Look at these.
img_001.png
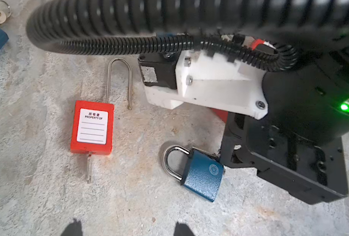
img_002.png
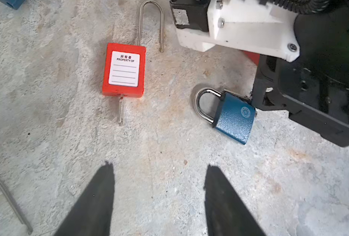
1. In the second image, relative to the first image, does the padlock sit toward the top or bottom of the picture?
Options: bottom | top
top
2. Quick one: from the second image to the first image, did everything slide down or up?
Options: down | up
down
